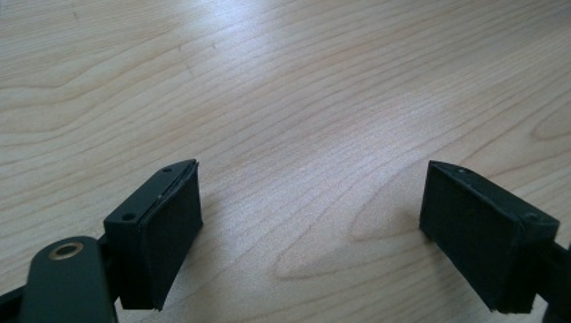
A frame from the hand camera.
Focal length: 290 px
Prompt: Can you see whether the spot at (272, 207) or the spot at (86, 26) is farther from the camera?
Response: the spot at (86, 26)

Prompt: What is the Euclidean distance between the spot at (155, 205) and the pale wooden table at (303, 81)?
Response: about 91 mm

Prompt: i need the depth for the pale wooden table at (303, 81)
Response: about 134 mm

